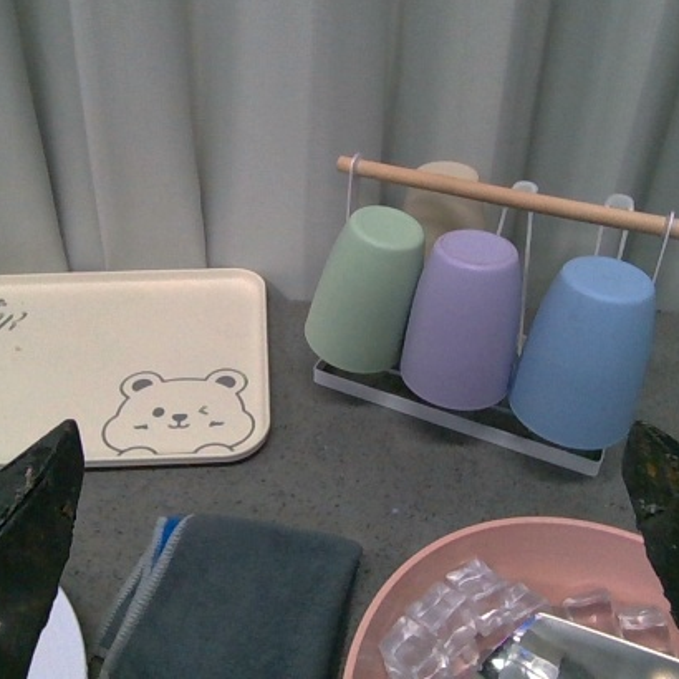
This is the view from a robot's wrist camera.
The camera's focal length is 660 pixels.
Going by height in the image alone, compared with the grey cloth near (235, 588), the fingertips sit higher.
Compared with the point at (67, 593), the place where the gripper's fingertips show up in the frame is higher.
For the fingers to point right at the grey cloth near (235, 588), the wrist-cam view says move down.
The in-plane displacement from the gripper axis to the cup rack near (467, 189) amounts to 12.5 centimetres to the right and 11.0 centimetres down.
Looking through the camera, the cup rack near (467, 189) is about 48.6 centimetres away.
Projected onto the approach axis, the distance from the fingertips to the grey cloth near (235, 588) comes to 15.9 centimetres.
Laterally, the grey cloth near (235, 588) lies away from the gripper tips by 3.6 centimetres to the left.
